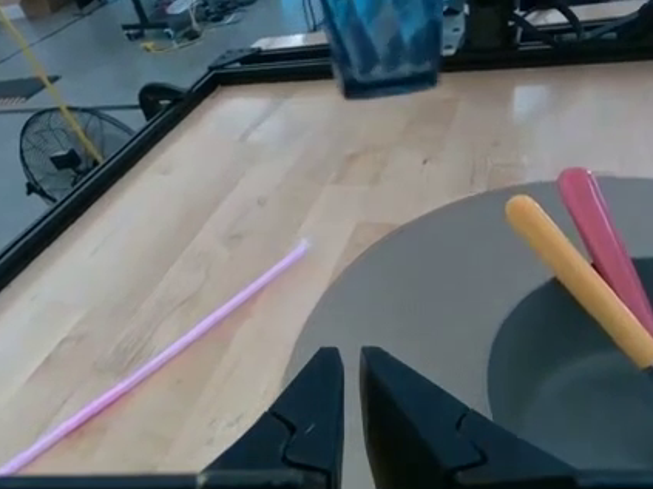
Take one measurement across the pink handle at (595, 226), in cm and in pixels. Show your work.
True size: about 7.9 cm
Edge pixels: (569, 168), (636, 317)
Size in pixels = sqrt((636 - 569)^2 + (317 - 168)^2) = 163 px
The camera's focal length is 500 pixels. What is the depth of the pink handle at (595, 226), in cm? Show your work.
Depth = focal length * true size / size in pixels = 500 * 7.9 / 163 = 24.2 cm
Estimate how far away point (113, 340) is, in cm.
37.2
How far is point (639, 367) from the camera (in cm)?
22.7
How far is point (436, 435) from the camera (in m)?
0.067
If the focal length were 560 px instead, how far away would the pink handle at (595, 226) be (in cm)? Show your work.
Depth = focal length * true size / size in pixels = 560 * 7.9 / 163 = 27.1 cm
